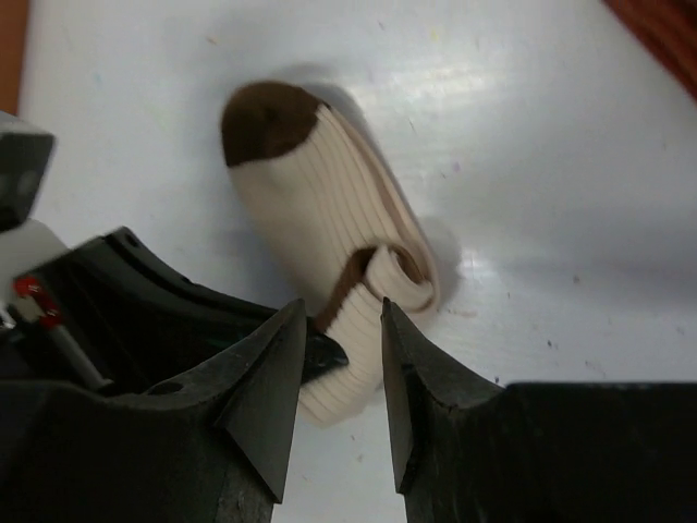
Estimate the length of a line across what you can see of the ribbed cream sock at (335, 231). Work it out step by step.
True span ≈ 14.7 cm
Opposite edges: (292, 86), (380, 380)
Apparent span = sqrt((380 - 292)^2 + (380 - 86)^2) = 307 px
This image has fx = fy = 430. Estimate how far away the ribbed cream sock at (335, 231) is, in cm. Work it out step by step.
Depth = focal length * true span / apparent span = 430 * 14.7 / 307 = 20.6 cm
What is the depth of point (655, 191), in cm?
14.9
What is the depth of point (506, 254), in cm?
18.1
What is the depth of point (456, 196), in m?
0.184
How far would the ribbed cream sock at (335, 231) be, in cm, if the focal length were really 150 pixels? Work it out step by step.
Depth = focal length * true span / apparent span = 150 * 14.7 / 307 = 7.2 cm
